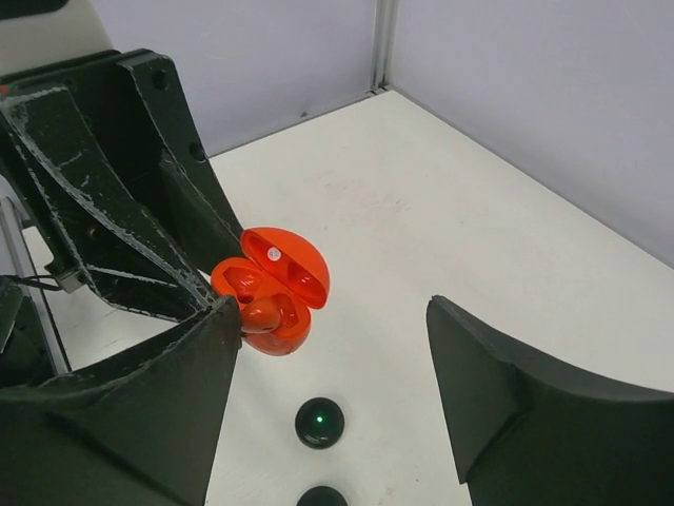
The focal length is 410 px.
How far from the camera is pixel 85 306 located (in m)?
0.494

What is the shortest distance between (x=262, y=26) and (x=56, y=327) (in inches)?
21.81

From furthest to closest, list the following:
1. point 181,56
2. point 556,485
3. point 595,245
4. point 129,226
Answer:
point 181,56 > point 595,245 > point 129,226 > point 556,485

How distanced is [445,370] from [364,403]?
0.326 meters

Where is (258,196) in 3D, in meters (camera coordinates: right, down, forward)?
(-0.123, -0.091, 0.628)

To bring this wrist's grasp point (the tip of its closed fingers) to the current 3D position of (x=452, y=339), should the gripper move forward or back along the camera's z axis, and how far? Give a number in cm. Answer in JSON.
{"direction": "back", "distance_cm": 2.9}

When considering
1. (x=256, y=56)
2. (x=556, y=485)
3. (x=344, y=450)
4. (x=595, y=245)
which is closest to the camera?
(x=556, y=485)

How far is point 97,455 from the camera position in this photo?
2.43 inches

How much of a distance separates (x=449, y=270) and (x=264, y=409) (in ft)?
0.960

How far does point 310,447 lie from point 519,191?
506mm

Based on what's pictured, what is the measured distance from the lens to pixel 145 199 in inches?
7.74

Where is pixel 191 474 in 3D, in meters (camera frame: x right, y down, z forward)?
(-0.036, 0.054, 0.100)

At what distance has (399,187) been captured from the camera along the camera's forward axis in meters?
0.654

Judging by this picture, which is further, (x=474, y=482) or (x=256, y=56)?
(x=256, y=56)

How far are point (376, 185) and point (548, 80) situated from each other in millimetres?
302

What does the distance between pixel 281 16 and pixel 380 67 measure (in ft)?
0.864

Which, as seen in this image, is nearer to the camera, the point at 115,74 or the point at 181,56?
the point at 115,74

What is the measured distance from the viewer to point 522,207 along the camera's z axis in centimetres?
63.5

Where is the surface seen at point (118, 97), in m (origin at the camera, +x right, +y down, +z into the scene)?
(-0.093, -0.067, 0.172)

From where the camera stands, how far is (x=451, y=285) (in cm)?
53.3

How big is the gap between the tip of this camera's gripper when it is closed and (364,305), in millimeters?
363

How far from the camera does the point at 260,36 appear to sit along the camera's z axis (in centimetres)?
69.6

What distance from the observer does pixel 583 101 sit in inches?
23.10

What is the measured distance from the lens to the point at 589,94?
1.895 feet

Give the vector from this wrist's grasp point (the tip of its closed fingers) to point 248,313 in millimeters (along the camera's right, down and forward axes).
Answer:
(-35, 5, 14)

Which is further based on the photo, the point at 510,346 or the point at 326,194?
the point at 326,194

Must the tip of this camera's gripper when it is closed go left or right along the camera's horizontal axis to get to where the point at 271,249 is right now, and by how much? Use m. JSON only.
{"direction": "left", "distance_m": 0.027}
